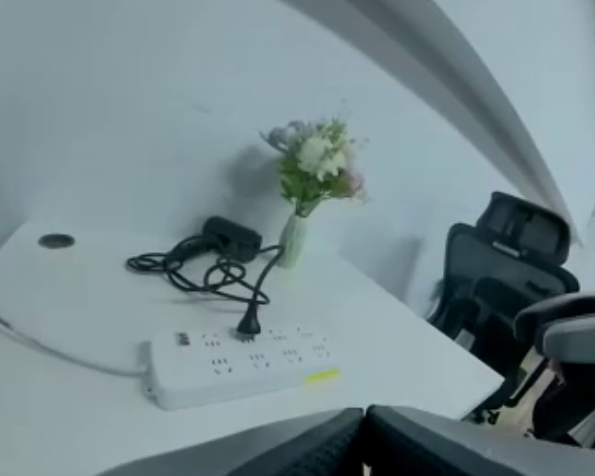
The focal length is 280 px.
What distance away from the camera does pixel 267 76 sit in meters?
0.626

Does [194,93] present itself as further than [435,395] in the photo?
Yes

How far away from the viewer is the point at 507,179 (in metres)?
1.275

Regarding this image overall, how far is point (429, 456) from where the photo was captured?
58 mm

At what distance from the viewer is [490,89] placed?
79.5cm

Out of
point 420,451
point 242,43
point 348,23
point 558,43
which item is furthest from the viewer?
point 558,43

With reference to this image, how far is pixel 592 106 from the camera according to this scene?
1.287 meters

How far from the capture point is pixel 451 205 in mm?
1121

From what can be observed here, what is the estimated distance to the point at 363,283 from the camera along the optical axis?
71.8cm

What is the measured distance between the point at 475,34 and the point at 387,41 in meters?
0.267

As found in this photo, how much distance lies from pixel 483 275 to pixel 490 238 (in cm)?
14.5

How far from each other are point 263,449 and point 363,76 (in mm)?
852

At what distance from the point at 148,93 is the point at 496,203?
3.504ft

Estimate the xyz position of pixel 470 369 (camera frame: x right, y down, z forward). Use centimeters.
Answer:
(31.8, 25.2, 42.4)

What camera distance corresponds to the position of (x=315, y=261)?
2.562 feet

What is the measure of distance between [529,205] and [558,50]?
99.4 centimetres

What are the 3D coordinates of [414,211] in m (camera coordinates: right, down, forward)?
(0.451, -0.112, 1.021)

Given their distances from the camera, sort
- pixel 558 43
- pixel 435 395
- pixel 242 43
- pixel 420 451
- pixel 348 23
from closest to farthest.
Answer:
pixel 420 451, pixel 435 395, pixel 242 43, pixel 348 23, pixel 558 43

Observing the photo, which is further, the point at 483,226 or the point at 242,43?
the point at 483,226

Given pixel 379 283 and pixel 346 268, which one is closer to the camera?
pixel 346 268

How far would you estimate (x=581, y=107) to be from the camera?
1.187 m

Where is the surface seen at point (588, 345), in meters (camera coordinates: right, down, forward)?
(0.177, 0.066, 0.106)

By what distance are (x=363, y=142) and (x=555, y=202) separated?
6.950 feet
